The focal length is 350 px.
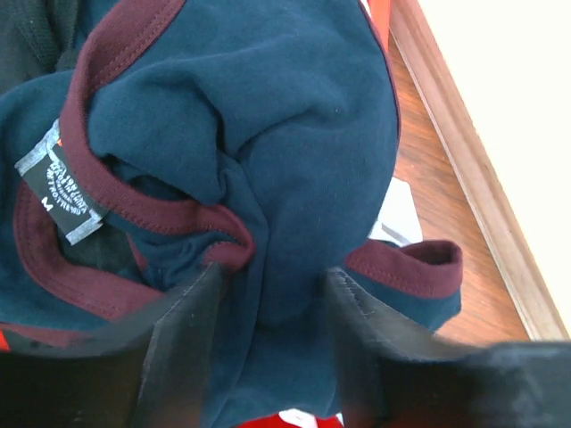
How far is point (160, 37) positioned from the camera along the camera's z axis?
13.6 cm

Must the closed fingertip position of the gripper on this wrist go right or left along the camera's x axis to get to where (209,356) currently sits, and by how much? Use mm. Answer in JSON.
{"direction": "left", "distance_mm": 20}

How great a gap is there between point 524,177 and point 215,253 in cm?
29.4

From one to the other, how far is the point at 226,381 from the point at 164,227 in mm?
69

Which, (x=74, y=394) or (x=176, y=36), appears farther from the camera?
(x=176, y=36)

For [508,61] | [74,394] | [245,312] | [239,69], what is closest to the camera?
[74,394]

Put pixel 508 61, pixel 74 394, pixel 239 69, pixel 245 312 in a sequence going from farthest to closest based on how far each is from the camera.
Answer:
pixel 508 61, pixel 245 312, pixel 239 69, pixel 74 394

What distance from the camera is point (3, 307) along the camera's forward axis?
144 mm

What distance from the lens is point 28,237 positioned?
152 mm

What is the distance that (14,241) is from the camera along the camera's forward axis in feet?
0.492

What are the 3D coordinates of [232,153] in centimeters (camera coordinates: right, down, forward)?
(-2.4, -2.5, 14.0)

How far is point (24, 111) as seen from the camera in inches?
5.20

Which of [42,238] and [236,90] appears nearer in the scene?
[236,90]

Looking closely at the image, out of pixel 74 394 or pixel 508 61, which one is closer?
pixel 74 394

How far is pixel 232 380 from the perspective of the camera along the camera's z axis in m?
0.146

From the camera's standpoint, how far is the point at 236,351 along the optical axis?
0.145m

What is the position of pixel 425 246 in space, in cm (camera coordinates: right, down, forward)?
(6.6, 1.5, 17.0)

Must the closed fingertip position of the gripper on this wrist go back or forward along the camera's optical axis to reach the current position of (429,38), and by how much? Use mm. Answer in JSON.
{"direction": "forward", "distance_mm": 111}

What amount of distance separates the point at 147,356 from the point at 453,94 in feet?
0.905

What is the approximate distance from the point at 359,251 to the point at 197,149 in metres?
0.084

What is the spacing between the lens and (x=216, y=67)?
121 millimetres

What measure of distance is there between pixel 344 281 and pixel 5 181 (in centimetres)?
14.4

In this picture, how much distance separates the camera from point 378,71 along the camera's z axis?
0.146m

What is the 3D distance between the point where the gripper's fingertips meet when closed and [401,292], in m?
0.060

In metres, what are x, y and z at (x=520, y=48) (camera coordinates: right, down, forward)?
(0.204, -0.150, 0.306)

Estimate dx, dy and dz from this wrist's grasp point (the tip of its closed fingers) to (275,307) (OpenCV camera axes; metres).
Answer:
(0.001, 0.014, 0.000)

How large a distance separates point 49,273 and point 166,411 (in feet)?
0.371
